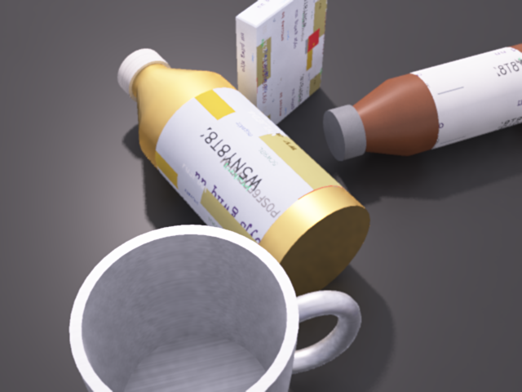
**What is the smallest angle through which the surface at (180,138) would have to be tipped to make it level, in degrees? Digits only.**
44

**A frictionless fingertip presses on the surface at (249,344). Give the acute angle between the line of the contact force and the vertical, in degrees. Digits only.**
85

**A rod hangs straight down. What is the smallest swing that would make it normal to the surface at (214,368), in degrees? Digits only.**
0

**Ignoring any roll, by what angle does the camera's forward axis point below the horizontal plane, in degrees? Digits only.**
50

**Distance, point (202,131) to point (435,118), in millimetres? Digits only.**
135

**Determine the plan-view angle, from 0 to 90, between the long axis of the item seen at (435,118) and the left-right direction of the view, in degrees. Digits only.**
21

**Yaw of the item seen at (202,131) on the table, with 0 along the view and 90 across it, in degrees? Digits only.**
37

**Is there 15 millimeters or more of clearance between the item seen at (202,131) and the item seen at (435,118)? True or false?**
true

